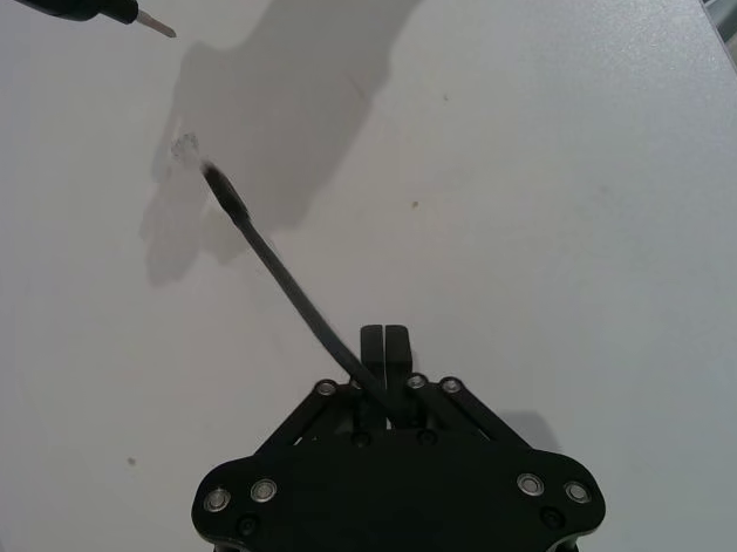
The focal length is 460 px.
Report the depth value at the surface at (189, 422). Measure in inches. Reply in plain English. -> Approximately 10.8 in.
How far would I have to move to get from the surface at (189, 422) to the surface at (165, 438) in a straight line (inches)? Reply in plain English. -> About 0.9 in, straight-line.
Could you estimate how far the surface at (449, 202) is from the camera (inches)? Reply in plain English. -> It's 8.5 in away.
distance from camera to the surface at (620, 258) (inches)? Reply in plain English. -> Roughly 7.7 in from the viewpoint.
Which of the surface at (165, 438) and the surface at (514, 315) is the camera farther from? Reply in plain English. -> The surface at (165, 438), I'd say.
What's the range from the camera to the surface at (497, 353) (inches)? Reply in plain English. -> Around 8.4 in.
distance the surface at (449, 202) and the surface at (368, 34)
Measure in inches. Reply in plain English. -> It's about 3.9 in.
